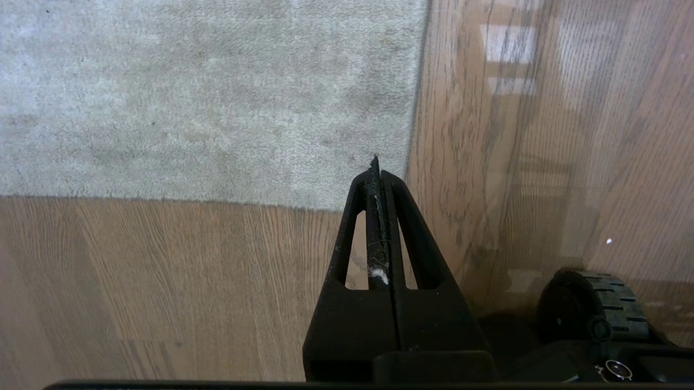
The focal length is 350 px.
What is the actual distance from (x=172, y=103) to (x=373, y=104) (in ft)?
0.835

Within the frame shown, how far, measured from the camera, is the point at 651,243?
1.683 feet

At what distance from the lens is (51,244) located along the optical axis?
0.554 metres

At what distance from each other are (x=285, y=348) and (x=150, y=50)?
1.661 feet

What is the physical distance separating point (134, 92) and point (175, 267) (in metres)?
0.273

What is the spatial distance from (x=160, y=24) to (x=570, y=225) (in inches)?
23.72

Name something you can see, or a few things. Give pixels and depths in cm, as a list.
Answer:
- base wheel (591, 314): 44.3 cm
- rug (190, 97): 44.1 cm

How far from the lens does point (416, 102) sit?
1.443 ft

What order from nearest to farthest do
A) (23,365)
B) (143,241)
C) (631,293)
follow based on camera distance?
(631,293) → (143,241) → (23,365)

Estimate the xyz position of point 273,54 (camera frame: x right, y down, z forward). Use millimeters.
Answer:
(-89, -173, 416)

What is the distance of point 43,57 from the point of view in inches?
17.04

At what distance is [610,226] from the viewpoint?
0.504m

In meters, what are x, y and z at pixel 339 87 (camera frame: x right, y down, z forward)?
(-0.010, -0.136, 0.422)

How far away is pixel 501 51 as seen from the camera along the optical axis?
1.366 ft

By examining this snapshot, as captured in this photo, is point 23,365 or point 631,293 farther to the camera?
point 23,365

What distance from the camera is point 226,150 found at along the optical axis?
465mm

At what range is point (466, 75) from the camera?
0.429 m
